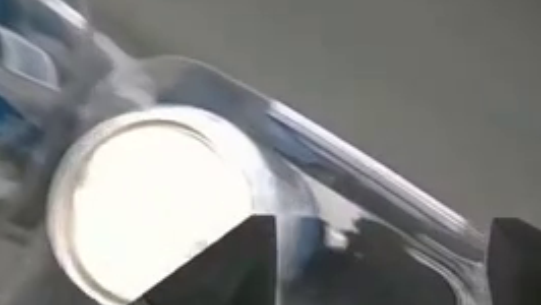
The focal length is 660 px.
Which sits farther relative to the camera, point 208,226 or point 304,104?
point 304,104

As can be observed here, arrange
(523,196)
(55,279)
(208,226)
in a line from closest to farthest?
(208,226) → (523,196) → (55,279)

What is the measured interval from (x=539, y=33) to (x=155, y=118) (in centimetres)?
20.0

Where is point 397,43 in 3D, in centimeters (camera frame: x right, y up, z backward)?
(6.1, 5.2, -31.1)

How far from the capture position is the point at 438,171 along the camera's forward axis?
0.30 metres

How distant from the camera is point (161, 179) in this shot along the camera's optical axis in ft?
0.61

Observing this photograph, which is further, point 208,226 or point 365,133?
point 365,133

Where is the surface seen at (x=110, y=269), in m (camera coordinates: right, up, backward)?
(-0.043, -0.032, -0.186)

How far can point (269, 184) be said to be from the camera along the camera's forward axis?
196 mm

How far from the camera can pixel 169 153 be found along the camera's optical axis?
0.19 meters

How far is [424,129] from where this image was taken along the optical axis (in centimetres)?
30.4

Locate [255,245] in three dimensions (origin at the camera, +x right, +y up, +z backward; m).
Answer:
(-0.002, -0.013, -0.093)

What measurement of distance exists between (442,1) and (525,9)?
0.04m

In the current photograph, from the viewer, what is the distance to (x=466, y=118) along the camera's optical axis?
0.30m

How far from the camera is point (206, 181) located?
0.18 meters

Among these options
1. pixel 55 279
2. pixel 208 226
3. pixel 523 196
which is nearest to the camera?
pixel 208 226

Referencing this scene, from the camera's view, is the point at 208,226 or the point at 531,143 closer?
the point at 208,226

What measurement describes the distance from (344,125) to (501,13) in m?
0.09

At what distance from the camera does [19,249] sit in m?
0.33

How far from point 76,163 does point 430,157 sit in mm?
170

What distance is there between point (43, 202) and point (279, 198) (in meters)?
0.17

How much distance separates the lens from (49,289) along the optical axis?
0.32 meters

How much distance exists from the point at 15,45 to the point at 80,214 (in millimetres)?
132
